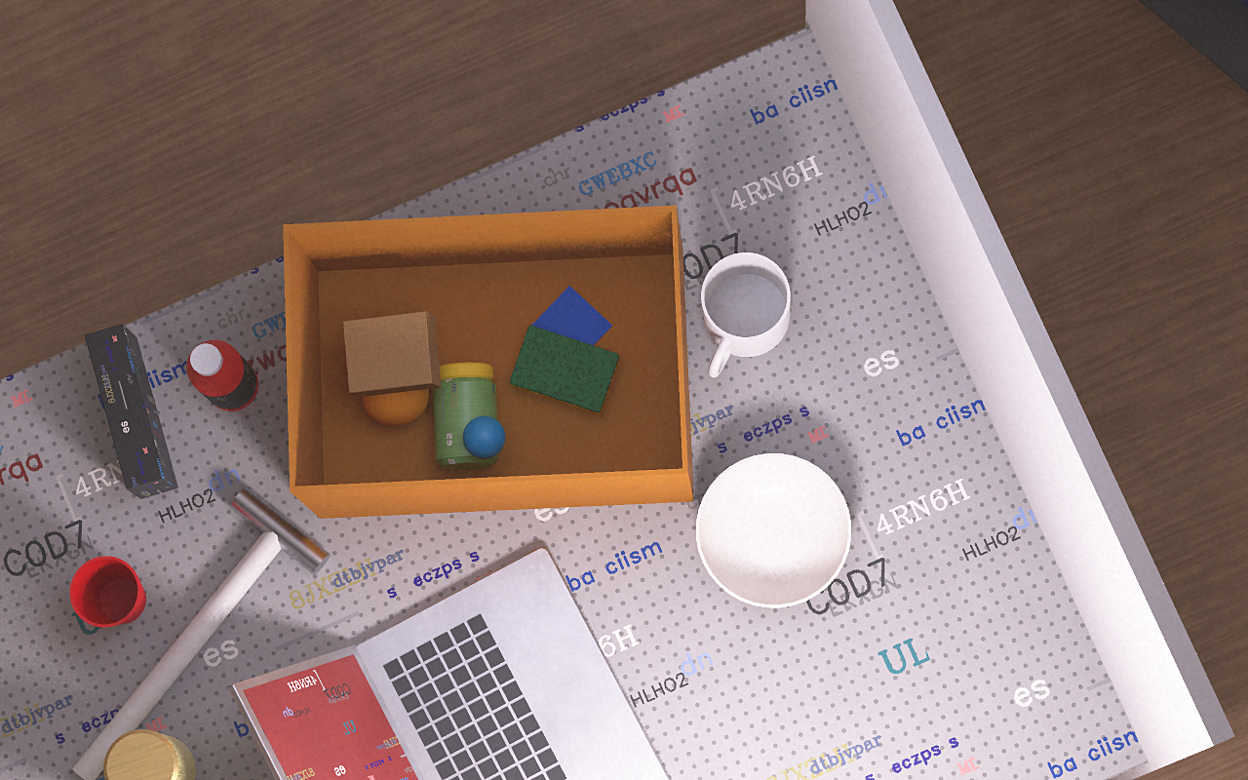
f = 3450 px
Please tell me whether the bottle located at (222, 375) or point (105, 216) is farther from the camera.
Point (105, 216)
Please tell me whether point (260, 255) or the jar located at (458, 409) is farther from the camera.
Point (260, 255)
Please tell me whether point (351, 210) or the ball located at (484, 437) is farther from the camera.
Point (351, 210)
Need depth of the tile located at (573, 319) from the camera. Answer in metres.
About 3.52 m
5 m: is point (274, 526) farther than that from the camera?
No
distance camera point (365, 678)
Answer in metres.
About 3.46 m
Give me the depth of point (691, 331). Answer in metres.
About 3.52 m
